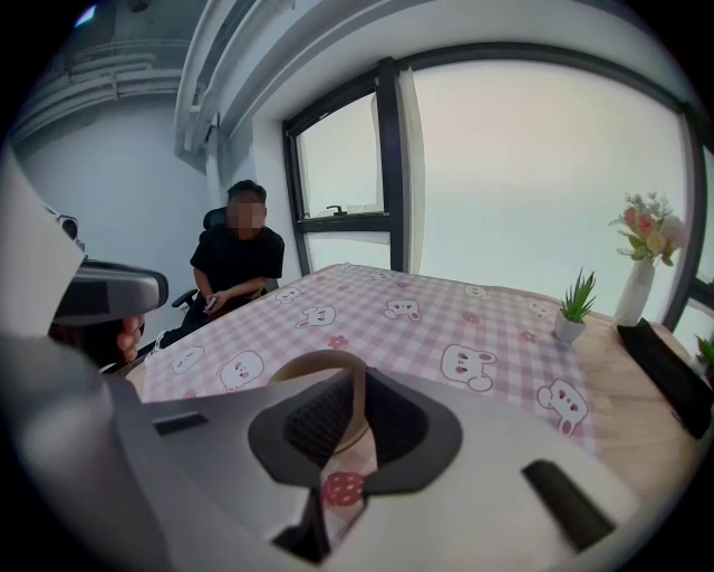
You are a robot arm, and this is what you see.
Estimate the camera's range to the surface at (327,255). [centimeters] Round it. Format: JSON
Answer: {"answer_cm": 135}
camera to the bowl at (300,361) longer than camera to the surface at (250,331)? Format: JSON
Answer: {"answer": false}
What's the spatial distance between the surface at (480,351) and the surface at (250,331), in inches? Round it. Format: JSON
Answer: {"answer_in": 18}
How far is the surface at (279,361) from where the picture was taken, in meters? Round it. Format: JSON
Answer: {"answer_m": 0.25}
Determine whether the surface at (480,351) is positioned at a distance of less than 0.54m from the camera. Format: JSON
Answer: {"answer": true}
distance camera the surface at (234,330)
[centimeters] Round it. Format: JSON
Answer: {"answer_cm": 33}
